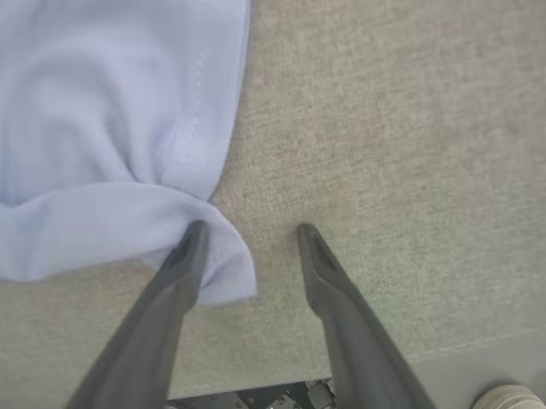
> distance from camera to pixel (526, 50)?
~9.6 centimetres
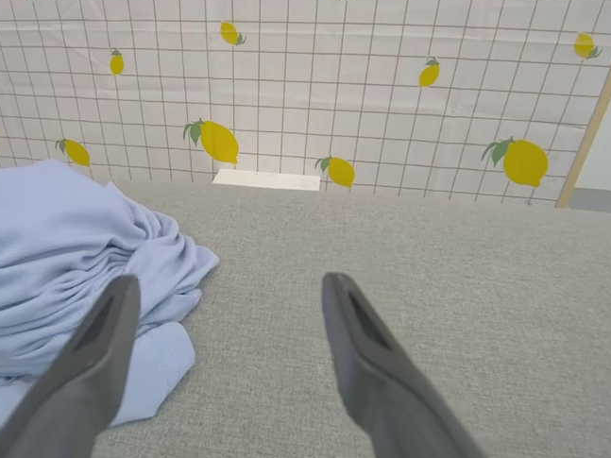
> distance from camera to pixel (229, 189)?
~47.9 centimetres
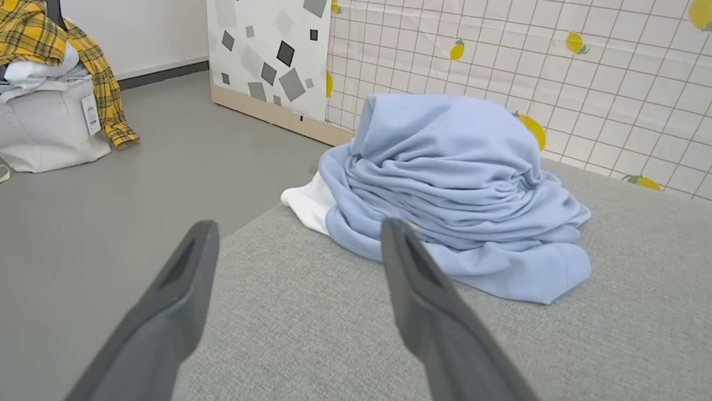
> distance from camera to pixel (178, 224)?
~95.2 centimetres
